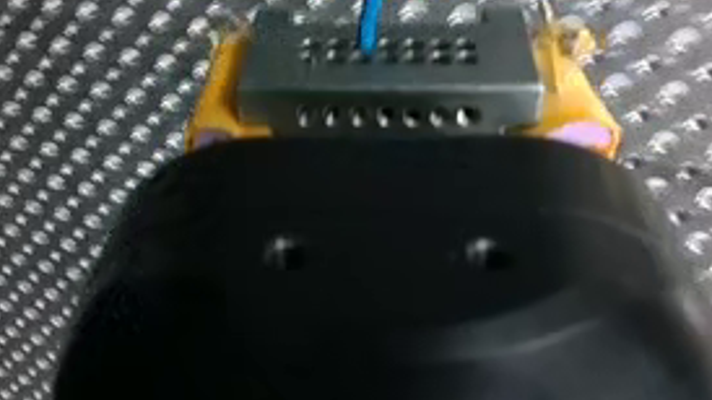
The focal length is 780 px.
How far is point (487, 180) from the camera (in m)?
0.09
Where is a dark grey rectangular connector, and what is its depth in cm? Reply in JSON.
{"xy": [448, 79], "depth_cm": 12.4}
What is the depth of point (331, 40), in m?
0.13
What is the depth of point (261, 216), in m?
0.08
